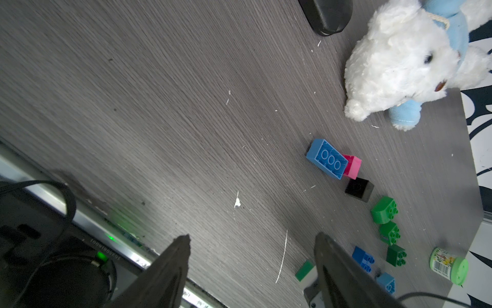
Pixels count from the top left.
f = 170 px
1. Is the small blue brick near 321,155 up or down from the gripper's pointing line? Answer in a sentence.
In the gripper frame, the vertical direction toward the small blue brick near 321,155 is down.
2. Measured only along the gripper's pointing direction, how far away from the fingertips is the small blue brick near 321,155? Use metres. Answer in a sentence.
The forward offset of the small blue brick near 321,155 from the gripper's fingertips along the gripper's pointing direction is 0.154 metres.
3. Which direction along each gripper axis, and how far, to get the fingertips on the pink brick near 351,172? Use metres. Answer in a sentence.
The hand-frame displacement from the fingertips to the pink brick near 351,172 is 0.155 metres right, 0.062 metres down and 0.157 metres forward.
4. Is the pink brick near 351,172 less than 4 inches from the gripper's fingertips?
no
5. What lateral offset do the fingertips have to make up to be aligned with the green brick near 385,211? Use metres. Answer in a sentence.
The lateral move that lines the hand up with the green brick near 385,211 is 0.261 metres right.
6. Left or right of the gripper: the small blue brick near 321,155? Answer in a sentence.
To line up with the small blue brick near 321,155, the gripper must shift right.
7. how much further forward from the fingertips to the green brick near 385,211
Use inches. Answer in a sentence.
Depth-wise, along the approach, the green brick near 385,211 lies in front of the fingers by 7.2 inches.
